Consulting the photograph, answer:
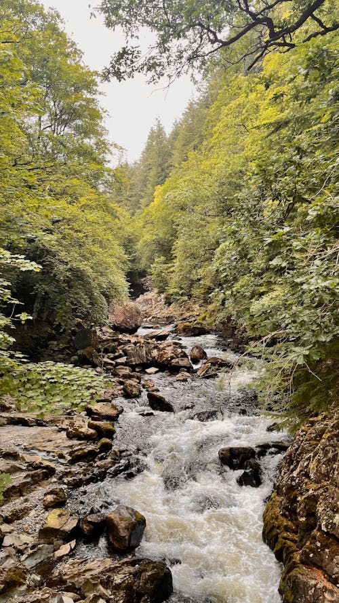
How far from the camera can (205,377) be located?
10.1m

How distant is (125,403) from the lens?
8445 mm

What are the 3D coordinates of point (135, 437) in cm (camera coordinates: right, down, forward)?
(-80, 326, 673)

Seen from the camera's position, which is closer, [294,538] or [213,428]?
[294,538]

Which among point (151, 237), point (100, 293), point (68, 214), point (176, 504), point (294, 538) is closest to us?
point (294, 538)

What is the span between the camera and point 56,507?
14.8 ft

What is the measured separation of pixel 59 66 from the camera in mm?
11758

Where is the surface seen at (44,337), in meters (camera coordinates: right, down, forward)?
(-4.55, 1.31, 10.21)

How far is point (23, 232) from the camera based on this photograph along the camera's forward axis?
7.17 metres

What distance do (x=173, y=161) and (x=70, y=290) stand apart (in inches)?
1213

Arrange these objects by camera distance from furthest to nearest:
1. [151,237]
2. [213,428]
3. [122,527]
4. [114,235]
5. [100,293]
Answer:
[151,237] → [114,235] → [100,293] → [213,428] → [122,527]

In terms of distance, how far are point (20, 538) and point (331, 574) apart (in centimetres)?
381

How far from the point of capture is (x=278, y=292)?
16.0 ft

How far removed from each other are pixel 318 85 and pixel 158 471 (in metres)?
7.11

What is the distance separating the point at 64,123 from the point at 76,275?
8600 millimetres

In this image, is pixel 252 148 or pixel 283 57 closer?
pixel 283 57

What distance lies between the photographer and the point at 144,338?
15.3 meters

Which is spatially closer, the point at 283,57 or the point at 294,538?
the point at 294,538

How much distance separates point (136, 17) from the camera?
528cm

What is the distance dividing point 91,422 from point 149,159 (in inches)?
1602

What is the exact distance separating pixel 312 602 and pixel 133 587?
6.33ft

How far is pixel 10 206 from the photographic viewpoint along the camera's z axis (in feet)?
19.0

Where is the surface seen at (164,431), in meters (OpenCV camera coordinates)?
(-0.13, 3.26, 7.03)
